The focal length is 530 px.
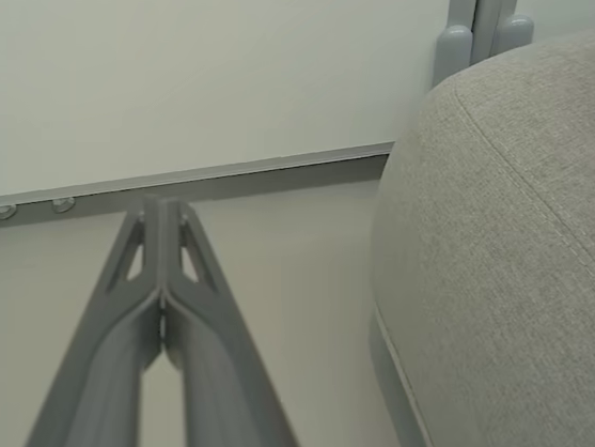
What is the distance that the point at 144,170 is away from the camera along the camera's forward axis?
0.737 metres

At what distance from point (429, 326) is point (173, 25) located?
0.431 m

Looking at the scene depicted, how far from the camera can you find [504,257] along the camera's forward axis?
329 millimetres

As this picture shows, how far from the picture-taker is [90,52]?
1.964 feet

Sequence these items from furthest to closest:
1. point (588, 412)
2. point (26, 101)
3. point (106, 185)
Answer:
point (106, 185) > point (26, 101) > point (588, 412)

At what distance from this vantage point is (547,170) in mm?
331

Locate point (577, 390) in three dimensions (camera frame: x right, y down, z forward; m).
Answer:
(0.119, 0.073, 0.280)

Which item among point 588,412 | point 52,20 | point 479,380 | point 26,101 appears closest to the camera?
point 588,412

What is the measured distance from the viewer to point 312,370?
61.8 centimetres

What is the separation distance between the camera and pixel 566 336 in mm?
289

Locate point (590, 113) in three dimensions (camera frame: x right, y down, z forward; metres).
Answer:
(0.160, -0.063, 0.344)

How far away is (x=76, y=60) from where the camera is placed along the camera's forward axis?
23.70 inches

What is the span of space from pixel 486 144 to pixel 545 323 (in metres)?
0.117

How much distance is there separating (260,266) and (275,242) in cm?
4.8

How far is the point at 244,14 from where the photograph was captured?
612 mm

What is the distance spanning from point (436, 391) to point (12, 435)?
1.449ft

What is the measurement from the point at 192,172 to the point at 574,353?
55.8cm

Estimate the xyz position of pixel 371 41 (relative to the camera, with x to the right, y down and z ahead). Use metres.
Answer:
(0.088, -0.223, 0.672)

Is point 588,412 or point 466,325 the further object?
point 466,325

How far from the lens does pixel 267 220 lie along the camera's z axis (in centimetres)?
78.7

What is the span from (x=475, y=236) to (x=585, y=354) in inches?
3.45

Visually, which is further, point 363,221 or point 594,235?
point 363,221

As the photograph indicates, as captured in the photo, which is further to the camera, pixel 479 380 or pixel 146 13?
pixel 146 13
